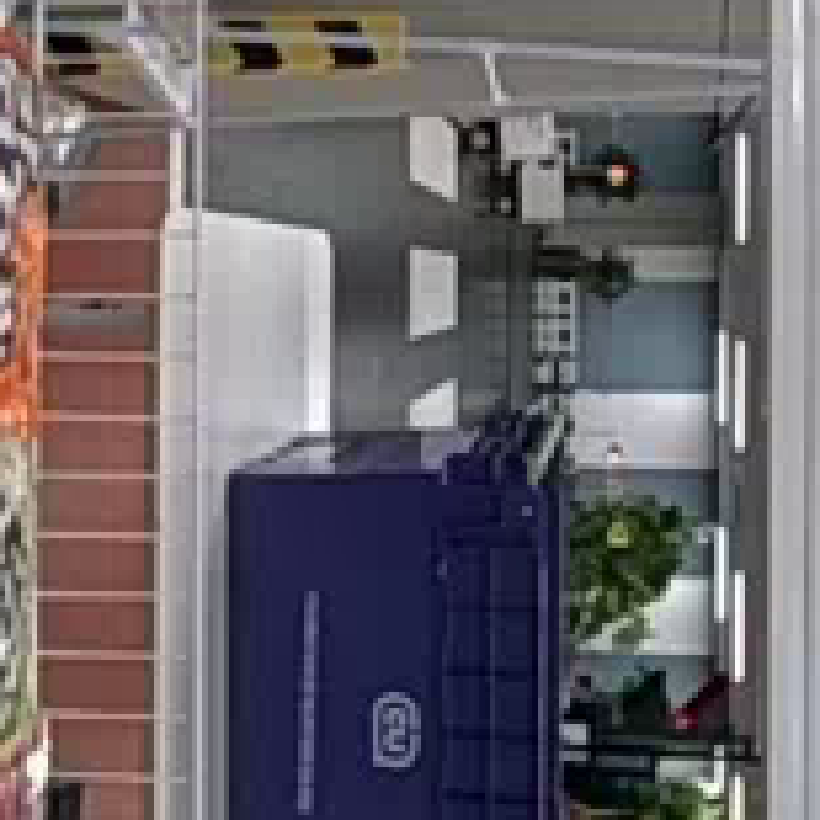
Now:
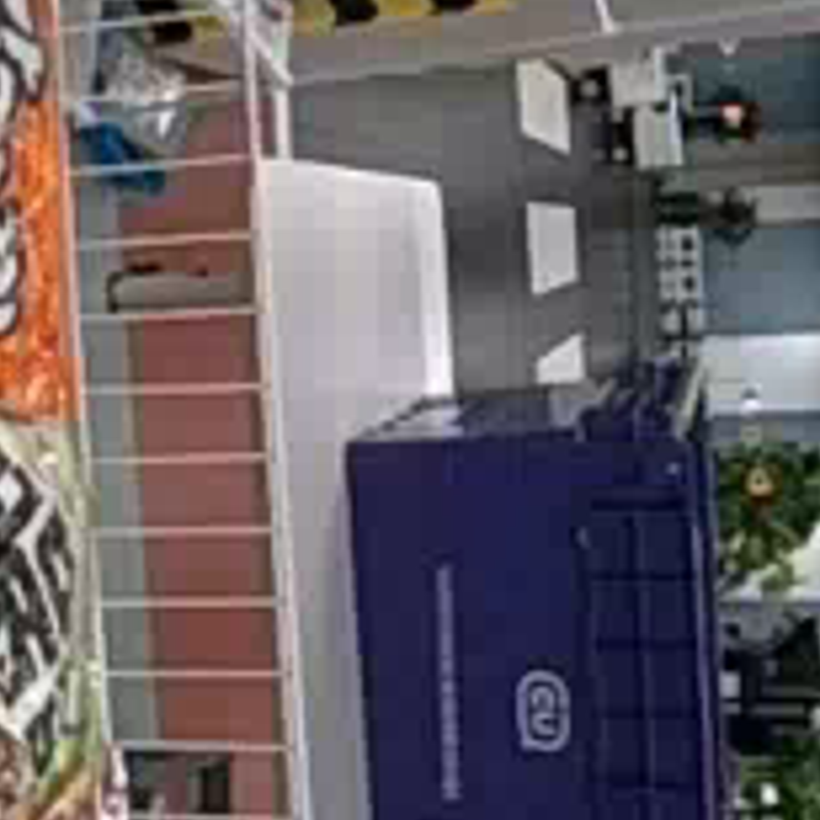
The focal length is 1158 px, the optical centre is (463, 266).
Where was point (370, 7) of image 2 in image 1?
[275, 58]
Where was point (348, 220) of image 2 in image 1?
[247, 267]
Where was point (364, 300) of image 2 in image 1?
[255, 341]
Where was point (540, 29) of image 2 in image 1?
[434, 93]
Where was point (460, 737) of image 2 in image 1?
[316, 753]
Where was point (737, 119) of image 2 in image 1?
[620, 179]
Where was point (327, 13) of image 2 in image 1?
[233, 60]
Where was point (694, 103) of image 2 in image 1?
[580, 161]
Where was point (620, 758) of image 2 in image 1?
[462, 776]
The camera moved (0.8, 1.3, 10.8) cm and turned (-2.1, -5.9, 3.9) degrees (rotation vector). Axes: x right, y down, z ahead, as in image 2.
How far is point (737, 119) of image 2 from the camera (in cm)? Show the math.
In image 1: (620, 179)
Lens distortion: small
Without the rotation = (620, 179) rotated by (2.1, 5.9, -3.9) degrees = (736, 119)
Disparity in x = 736 - 737 = -1 px, too small to triangulate
Depth by eye ≈ 869.9 cm
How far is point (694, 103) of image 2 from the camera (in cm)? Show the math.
In image 1: (580, 161)
Lens distortion: small
Without the rotation = (580, 161) rotated by (2.1, 5.9, -3.9) degrees = (694, 104)
Disparity in y = 104 - 103 = 1 px, too small to triangulate
Depth by eye ≈ 876.7 cm
